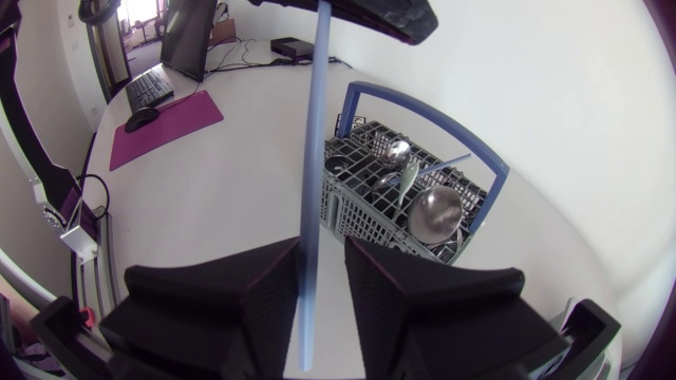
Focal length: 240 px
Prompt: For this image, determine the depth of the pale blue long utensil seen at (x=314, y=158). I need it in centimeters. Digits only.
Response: 10.1

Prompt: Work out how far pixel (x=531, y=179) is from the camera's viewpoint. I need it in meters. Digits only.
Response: 0.486

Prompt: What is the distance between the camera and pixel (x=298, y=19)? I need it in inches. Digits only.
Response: 39.6

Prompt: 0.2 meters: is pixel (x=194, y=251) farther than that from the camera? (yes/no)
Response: yes

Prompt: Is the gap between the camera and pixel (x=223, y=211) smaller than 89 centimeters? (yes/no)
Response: yes

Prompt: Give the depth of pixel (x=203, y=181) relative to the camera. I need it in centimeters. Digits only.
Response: 42.2

